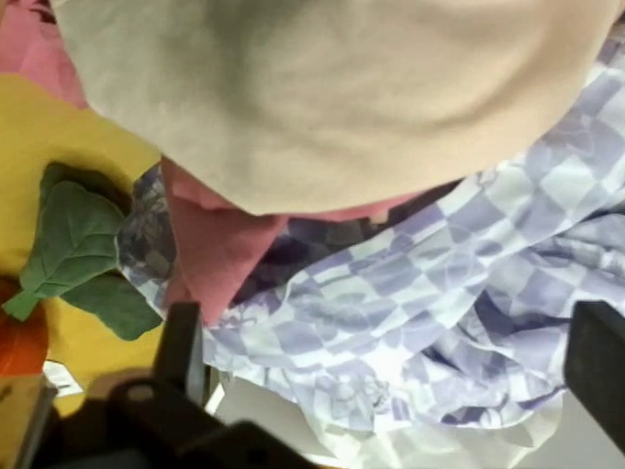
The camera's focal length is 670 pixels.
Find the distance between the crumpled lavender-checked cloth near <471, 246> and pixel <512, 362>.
Approximately 6.7 cm.
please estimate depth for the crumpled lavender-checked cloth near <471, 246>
Approximately 24.3 cm.
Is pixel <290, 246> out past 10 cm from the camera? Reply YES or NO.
YES.
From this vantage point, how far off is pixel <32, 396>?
Approximately 10.9 cm.
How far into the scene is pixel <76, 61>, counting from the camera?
Approximately 24.4 cm.
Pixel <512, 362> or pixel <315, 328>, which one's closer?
Pixel <315, 328>.
